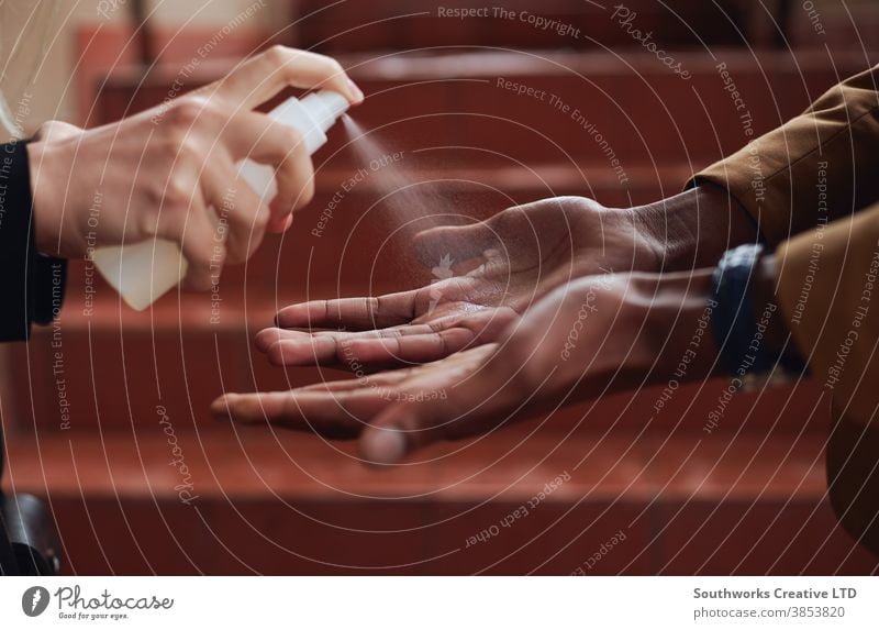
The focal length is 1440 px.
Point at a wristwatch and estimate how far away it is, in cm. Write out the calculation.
Position in the image: (747, 324)
Opposite edges: (726, 252), (765, 384)
Size in pixels = √((765 − 726)² + (384 − 252)²) = 138 px
Physical size ≈ 6.2 cm
Depth = focal length × physical size / size in pixels = 1440 × 6.2 / 138 = 64.7 cm
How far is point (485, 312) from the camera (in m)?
0.720
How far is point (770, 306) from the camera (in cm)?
63.2
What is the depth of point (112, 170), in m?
0.745
